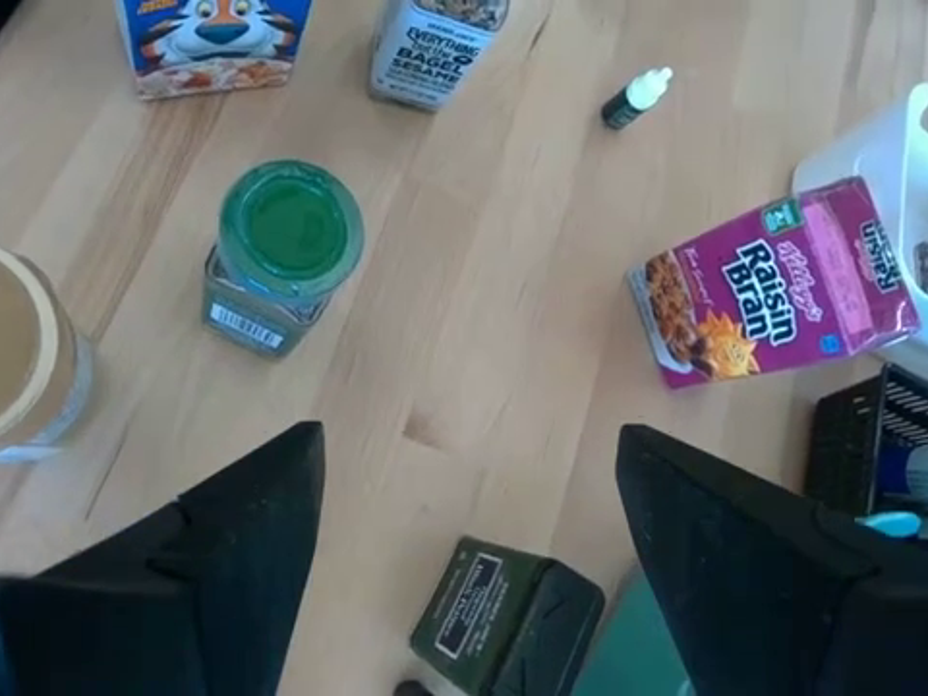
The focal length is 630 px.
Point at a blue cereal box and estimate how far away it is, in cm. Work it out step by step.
Position in the image: (203, 45)
Endpoints: (128, 49), (296, 49)
Apparent span = 296 - 128 = 168 px
Real span ≈ 7.2 cm
Depth = focal length · real span / apparent span = 630 · 7.2 / 168 = 27.0 cm
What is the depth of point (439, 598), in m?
0.288
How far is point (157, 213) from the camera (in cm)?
28.4
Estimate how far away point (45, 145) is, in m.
0.273
